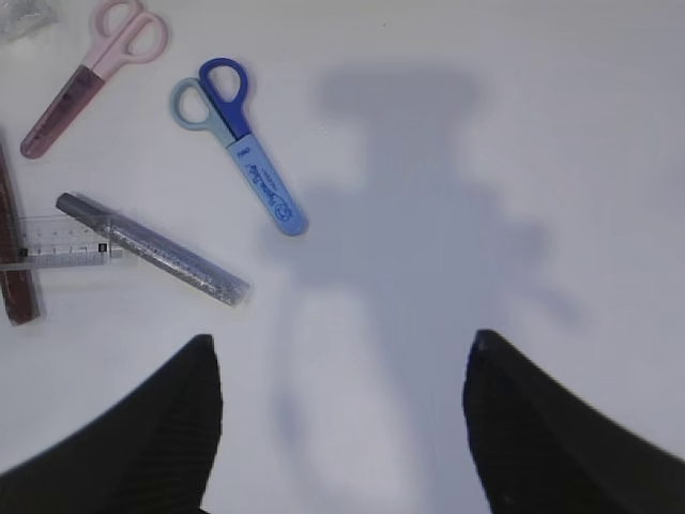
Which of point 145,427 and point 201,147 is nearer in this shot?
point 145,427

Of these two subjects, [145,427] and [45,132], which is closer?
[145,427]

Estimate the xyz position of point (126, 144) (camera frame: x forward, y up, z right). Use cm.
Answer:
(33.7, 5.9, -13.9)

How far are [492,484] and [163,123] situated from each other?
30.0 centimetres

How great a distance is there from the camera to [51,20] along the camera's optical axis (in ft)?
1.16

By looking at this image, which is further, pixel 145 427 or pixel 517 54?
pixel 517 54

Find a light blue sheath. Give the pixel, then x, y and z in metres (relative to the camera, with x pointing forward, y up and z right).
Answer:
(241, 145), at (0.322, 0.056, -0.063)

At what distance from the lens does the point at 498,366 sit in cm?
9.8

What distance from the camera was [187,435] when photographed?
0.318 ft

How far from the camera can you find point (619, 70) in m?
0.31

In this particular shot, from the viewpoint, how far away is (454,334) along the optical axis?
302mm

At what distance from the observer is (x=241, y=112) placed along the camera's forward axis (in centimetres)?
32.6

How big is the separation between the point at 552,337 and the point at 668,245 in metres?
0.08

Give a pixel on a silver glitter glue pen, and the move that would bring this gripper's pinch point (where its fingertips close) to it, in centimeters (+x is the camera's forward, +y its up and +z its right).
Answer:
(150, 248), offset (19.5, 1.8, -11.5)

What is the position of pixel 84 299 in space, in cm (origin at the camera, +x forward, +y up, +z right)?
(32.7, -3.9, -16.1)

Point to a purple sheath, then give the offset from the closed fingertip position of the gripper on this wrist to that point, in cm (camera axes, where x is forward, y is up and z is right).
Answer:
[91, 75], offset (21.9, 12.9, -16.1)

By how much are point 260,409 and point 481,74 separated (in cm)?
23.9

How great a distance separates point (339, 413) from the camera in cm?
30.4

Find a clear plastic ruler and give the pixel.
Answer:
(48, 238)

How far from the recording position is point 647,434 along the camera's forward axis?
28.6cm

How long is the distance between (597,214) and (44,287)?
337 mm
